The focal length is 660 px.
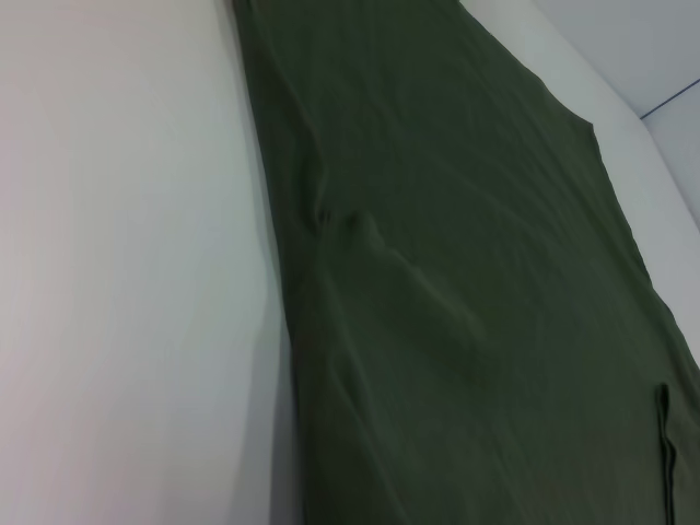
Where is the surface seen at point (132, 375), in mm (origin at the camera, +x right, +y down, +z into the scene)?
(-60, 32, 193)

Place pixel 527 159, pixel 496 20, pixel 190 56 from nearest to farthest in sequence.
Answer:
pixel 190 56, pixel 527 159, pixel 496 20

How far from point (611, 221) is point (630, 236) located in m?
0.037

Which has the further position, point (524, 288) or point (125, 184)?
point (524, 288)

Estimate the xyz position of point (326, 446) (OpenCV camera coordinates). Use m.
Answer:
(-0.006, 0.062, 0.228)

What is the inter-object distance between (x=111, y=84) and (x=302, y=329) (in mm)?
115

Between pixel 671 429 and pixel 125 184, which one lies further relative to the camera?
pixel 671 429

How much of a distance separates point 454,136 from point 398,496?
29.5 centimetres

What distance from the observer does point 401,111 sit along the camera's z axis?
1.395ft

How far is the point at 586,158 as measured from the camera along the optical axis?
71.1 centimetres

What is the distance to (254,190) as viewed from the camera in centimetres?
27.7

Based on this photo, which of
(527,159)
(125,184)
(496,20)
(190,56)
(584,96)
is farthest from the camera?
(584,96)

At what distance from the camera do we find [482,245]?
41.1 centimetres

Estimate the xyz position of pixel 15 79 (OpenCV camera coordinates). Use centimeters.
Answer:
(-10.5, -6.0, 21.6)

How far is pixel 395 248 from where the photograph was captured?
1.072 feet

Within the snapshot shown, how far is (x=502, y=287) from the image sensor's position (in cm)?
39.9

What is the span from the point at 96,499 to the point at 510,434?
8.20 inches

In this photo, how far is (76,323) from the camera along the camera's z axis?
188 mm

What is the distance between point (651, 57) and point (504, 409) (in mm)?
894

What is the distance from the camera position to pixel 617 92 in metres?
1.075

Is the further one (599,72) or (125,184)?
(599,72)

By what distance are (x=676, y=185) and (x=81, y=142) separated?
1.024 metres

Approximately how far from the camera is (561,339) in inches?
16.60
